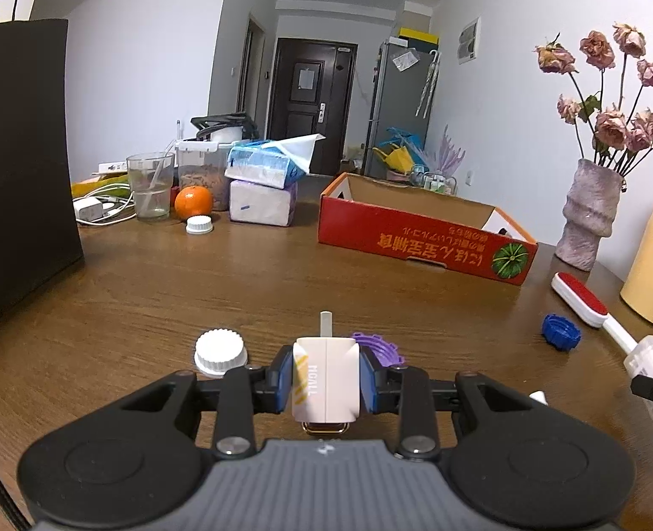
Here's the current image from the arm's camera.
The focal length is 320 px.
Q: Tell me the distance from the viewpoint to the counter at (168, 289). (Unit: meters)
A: 0.309 m, roughly.
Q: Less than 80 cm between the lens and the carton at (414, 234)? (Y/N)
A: Y
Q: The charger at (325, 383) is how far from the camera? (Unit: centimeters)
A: Close to 13.7 cm.
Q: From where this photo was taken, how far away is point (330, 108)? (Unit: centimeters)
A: I'd say 436.0 cm.
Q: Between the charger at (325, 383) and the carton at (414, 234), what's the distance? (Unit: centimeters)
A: They're about 33.0 cm apart.
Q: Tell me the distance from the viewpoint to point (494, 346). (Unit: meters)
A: 0.286 m from the camera.
